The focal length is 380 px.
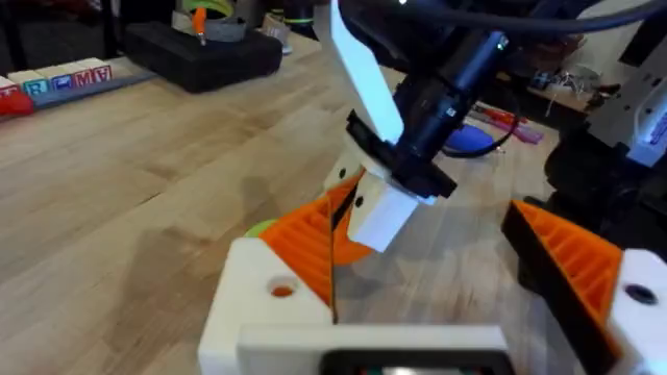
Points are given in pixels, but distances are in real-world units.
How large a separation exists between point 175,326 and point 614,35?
2.276 m

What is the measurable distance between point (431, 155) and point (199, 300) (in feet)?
0.733

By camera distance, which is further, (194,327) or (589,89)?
(589,89)

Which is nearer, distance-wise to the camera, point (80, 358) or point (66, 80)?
point (80, 358)

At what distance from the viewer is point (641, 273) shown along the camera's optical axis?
0.379 ft

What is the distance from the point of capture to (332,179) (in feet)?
1.177

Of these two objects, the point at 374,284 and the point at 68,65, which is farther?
the point at 68,65

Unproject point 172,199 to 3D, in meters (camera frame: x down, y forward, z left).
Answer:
(0.009, 0.404, 0.168)

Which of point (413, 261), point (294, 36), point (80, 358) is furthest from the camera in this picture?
point (294, 36)

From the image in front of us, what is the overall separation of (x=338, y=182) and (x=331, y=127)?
0.962 ft

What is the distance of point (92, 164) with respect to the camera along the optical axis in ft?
1.377

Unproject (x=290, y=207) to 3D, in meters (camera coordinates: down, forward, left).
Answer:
(0.019, 0.436, 0.046)

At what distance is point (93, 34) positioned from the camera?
108.64 inches

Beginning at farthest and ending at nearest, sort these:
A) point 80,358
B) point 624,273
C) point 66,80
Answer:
1. point 66,80
2. point 80,358
3. point 624,273

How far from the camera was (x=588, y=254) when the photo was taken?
12.9 centimetres

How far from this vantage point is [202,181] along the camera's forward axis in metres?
0.439

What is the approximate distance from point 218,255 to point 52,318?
0.130 m

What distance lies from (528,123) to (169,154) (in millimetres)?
752

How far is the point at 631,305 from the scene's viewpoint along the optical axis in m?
0.105

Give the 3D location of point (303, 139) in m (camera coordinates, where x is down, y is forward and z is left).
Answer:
(-0.079, 0.571, 0.040)

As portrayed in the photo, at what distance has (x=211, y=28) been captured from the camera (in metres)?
0.632

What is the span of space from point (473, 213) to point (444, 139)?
0.830ft

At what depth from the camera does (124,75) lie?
60.1 centimetres
